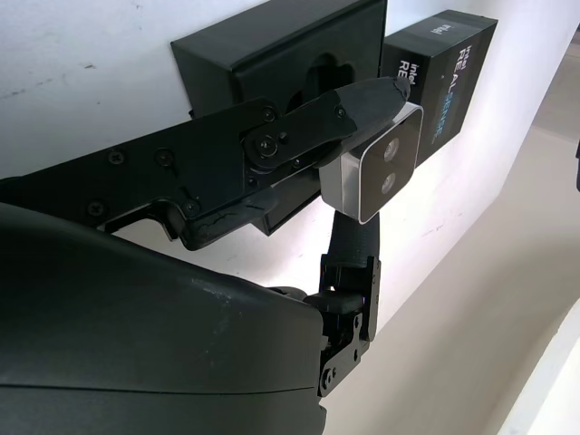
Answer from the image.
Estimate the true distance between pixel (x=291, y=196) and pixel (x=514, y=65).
About 45 centimeters
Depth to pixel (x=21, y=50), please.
About 11 centimeters
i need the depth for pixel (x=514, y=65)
About 46 centimeters
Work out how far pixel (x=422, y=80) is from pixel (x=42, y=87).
About 19 centimeters
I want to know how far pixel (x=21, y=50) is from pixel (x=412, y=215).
About 44 centimeters
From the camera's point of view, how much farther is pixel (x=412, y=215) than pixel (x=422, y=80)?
About 26 centimeters
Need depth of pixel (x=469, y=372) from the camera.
About 89 centimeters
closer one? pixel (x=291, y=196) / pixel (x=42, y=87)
Pixel (x=42, y=87)
